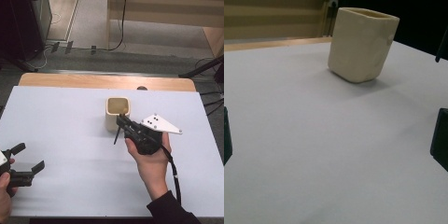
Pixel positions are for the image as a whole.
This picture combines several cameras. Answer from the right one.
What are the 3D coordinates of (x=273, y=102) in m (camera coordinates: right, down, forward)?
(-0.084, -0.013, 0.263)

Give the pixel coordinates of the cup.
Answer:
(362, 44)

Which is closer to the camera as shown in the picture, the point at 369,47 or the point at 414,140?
the point at 414,140

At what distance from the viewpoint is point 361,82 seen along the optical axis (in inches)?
14.41

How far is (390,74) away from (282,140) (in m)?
0.305

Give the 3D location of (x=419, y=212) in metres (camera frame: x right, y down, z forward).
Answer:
(0.070, 0.085, 0.181)

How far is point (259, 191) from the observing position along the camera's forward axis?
0.515 ft

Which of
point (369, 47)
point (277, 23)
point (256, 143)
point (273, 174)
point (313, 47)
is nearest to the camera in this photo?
point (273, 174)

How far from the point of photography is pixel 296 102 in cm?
27.5

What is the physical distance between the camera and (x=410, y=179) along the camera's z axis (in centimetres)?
20.9

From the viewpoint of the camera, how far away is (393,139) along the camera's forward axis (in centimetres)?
25.6

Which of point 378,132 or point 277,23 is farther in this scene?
point 277,23

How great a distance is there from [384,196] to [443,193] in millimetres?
62

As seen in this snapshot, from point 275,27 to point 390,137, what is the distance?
66.12 inches

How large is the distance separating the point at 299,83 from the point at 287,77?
2.5cm

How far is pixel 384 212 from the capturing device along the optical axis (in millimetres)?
172

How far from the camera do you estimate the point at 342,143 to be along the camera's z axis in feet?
0.751

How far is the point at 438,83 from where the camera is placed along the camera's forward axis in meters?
0.447
